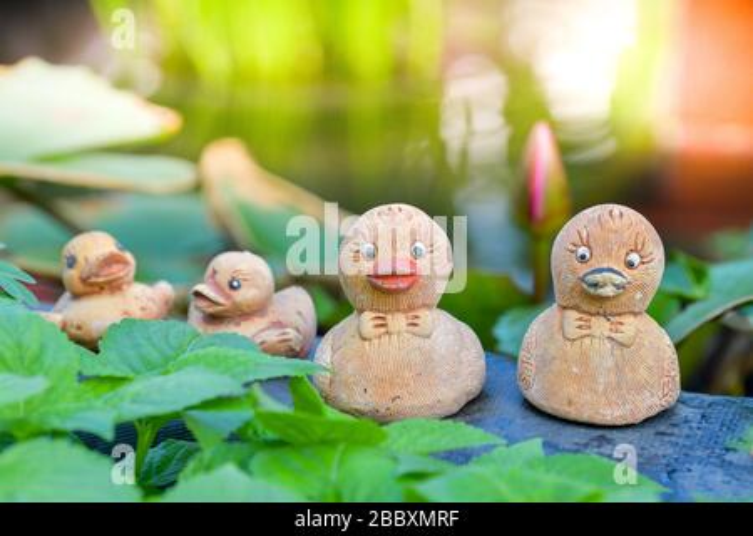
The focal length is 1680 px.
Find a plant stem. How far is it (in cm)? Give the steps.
Location: (144, 439)
Edges: (136, 478), (151, 419)
Size in the image = sqrt((151 - 136)^2 + (478 - 419)^2) = 61 px
Actual size: about 2.7 cm
Depth = focal length * actual size / size in the image = 1680 * 2.7 / 61 = 74.4 cm
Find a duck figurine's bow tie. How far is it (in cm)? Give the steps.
Location: (599, 327)
Edges: (563, 322), (635, 330)
Size in the image = sqrt((635 - 563)^2 + (330 - 322)^2) = 72 px
Actual size: about 4.1 cm
Depth = focal length * actual size / size in the image = 1680 * 4.1 / 72 = 95.7 cm
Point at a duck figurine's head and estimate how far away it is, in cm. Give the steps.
Location: (608, 262)
Edges: (554, 292), (656, 233)
Size in the image = sqrt((656 - 554)^2 + (292 - 233)^2) = 118 px
Actual size: about 6.6 cm
Depth = focal length * actual size / size in the image = 1680 * 6.6 / 118 = 94.0 cm
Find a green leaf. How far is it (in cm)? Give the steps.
Location: (534, 479)
Edges: (417, 484), (663, 489)
Size in the image = sqrt((663 - 417)^2 + (489 - 484)^2) = 246 px
Actual size: about 10.1 cm
Depth = focal length * actual size / size in the image = 1680 * 10.1 / 246 = 69.0 cm
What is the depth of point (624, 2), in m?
1.338
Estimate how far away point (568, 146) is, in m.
1.360
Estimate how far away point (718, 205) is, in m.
1.389
